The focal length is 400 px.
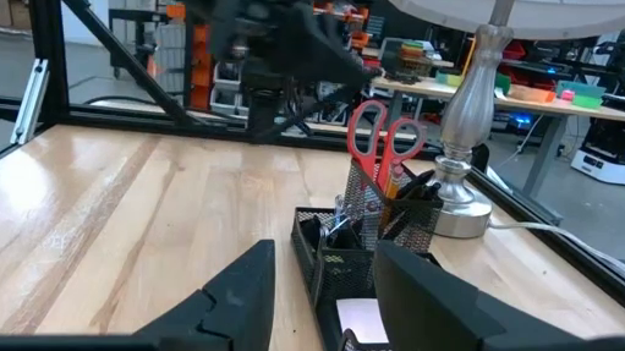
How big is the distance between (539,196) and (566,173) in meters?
0.93

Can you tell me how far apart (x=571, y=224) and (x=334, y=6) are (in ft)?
6.92

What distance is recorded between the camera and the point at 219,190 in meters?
0.52

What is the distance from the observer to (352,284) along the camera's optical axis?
33.8 cm

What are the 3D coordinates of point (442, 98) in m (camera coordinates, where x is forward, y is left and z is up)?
(2.344, -0.739, 0.441)

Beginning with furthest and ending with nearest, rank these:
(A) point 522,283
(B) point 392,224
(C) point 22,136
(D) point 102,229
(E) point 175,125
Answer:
(E) point 175,125 → (C) point 22,136 → (A) point 522,283 → (D) point 102,229 → (B) point 392,224

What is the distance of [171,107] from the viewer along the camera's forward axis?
0.68 metres

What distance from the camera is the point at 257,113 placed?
71.4cm

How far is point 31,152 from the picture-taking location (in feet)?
1.76

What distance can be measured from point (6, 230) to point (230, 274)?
39.9cm

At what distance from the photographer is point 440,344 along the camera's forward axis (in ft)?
0.23

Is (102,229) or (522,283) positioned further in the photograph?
(522,283)

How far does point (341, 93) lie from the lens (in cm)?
34.1

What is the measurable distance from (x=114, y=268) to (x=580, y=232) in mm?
2984

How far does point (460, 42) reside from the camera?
368.9 centimetres

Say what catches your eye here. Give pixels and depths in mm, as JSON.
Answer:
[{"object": "red-handled scissors", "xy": [385, 168], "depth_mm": 402}]

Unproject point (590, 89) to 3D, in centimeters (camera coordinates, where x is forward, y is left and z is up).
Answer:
(264.4, -175.7, 54.2)

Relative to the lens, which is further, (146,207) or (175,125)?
(175,125)
